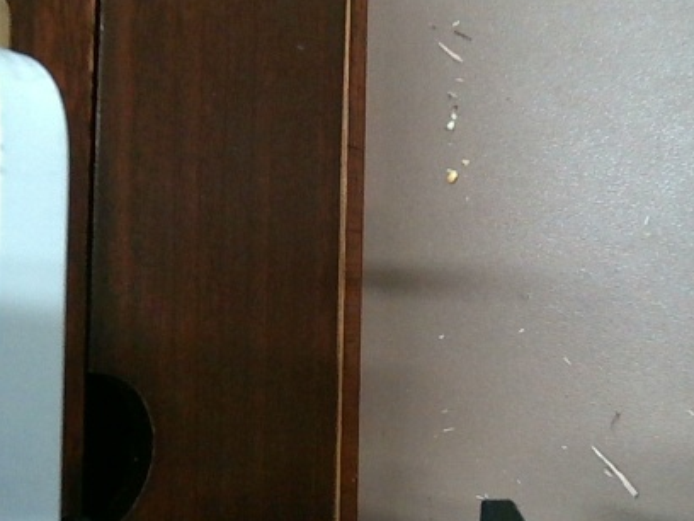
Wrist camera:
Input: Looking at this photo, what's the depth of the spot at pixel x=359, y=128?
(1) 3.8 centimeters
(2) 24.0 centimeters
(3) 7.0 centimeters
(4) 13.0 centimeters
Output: 2
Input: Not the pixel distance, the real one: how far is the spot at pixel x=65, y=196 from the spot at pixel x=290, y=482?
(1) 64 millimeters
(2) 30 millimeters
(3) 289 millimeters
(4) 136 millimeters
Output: 4
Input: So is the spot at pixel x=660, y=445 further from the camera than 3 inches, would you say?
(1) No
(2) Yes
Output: 2
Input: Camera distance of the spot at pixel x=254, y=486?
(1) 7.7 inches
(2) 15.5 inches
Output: 1
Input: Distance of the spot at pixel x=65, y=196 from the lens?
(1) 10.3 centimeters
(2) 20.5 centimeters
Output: 1
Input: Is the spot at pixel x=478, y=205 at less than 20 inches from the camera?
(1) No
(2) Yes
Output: 2
